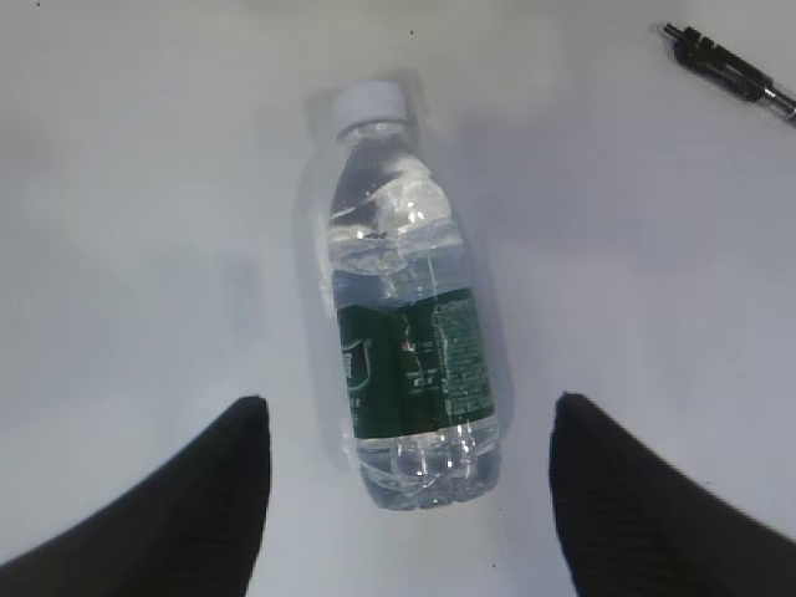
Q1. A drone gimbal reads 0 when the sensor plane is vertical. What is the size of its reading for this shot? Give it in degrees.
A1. 86

